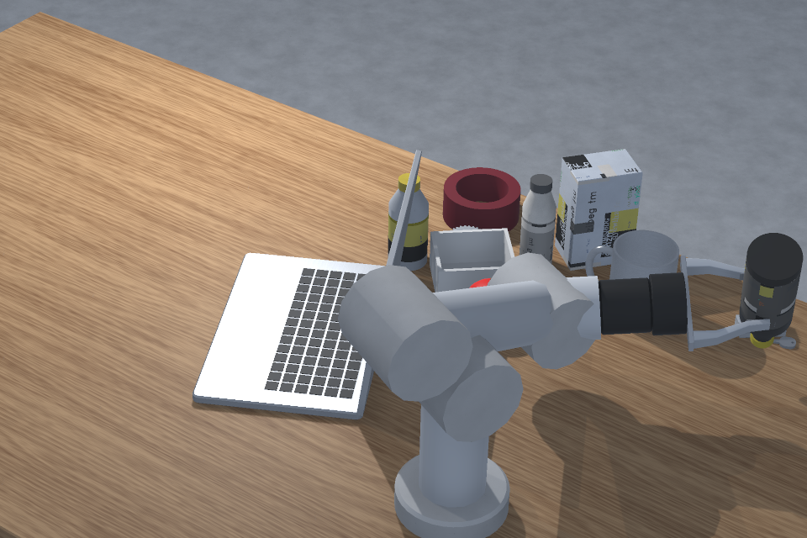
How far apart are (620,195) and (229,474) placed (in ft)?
2.22

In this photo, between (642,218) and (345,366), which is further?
(642,218)

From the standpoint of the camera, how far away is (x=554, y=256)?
96.42 inches

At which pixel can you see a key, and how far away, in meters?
[786,342], 2.293 meters

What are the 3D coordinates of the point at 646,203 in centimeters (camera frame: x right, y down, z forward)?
(53.5, -14.6, 384.9)

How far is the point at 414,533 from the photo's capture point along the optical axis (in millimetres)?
1989

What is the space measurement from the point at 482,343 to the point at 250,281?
560 millimetres

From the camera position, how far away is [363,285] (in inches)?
72.36

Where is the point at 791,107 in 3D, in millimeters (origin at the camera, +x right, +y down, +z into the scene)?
(934, -390, 4201)

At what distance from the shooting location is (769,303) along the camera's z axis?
207.3cm

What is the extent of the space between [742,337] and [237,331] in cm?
66.5

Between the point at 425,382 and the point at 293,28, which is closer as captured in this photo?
the point at 425,382

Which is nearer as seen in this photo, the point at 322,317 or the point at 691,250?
the point at 322,317

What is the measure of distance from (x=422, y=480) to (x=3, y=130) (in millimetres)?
1057

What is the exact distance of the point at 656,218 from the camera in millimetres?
3801

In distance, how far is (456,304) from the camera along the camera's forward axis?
1.89 meters

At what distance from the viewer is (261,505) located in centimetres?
203.0

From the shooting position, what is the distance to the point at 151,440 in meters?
2.12
